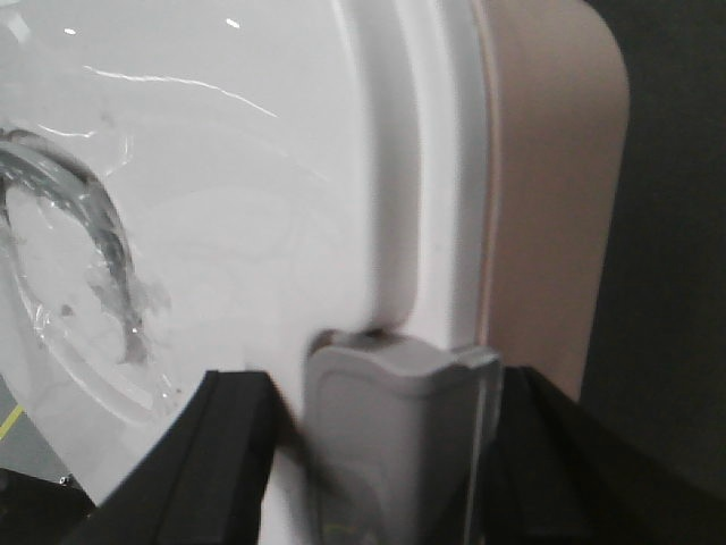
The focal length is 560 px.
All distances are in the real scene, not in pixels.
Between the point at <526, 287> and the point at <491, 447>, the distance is 3 cm.
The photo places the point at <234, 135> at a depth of 10 cm.
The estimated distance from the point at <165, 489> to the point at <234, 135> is 6 cm.
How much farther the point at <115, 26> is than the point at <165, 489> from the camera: 4 cm.
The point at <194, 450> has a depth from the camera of 8 cm.
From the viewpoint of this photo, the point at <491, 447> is 9 cm away.
